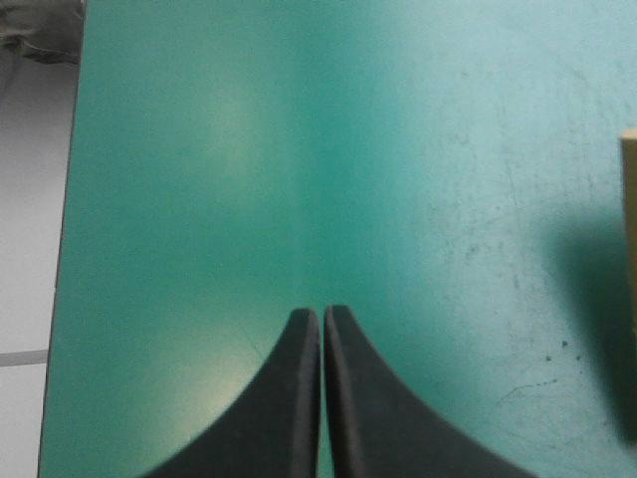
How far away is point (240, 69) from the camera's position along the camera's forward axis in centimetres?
41.3

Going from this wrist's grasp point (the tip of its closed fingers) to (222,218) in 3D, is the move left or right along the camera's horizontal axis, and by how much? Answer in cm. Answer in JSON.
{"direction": "left", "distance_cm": 7.3}

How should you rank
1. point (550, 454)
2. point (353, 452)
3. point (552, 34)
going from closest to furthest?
point (353, 452)
point (550, 454)
point (552, 34)

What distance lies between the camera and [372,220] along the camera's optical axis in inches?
13.97

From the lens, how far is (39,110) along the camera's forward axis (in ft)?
2.15

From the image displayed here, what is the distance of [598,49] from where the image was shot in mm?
350

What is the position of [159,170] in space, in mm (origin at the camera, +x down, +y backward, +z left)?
(-36, -405, 127)

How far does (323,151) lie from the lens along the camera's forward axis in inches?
14.84

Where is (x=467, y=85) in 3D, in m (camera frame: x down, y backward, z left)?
(-0.095, -0.365, -0.112)

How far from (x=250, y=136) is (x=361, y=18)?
0.13 metres

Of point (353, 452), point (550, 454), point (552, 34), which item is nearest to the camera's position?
point (353, 452)

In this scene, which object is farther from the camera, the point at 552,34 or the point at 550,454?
the point at 552,34

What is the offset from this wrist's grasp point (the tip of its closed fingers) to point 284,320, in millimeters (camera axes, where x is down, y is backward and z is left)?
(44, -231, 23)

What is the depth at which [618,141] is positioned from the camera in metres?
0.33

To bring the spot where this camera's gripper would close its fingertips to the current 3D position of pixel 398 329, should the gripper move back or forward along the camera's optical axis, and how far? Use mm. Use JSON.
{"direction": "forward", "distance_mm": 213}

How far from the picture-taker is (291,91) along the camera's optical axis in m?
0.40

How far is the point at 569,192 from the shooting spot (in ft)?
1.08

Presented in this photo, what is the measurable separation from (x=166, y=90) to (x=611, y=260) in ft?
1.18

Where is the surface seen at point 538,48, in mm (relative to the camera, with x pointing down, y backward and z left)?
(-120, -359, -162)

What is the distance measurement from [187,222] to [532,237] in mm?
251

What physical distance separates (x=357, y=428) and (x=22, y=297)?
0.63 metres

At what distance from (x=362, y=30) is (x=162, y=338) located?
0.28 m

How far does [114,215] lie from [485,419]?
0.31 metres

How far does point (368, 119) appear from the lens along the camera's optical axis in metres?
0.38

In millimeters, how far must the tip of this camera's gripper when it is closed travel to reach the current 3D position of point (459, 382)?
230

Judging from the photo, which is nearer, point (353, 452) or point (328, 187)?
point (353, 452)
